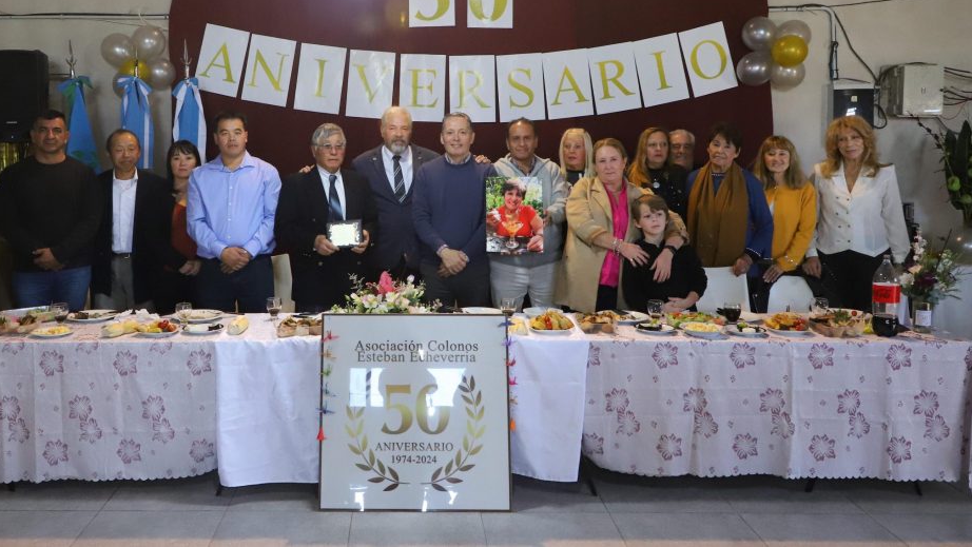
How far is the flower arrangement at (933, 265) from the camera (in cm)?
353.5
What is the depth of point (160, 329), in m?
3.457
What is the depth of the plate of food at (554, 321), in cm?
343.0
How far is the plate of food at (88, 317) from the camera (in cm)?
377.3
